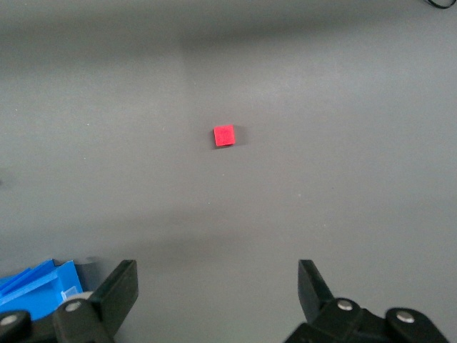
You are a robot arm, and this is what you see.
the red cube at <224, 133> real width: 4 centimetres
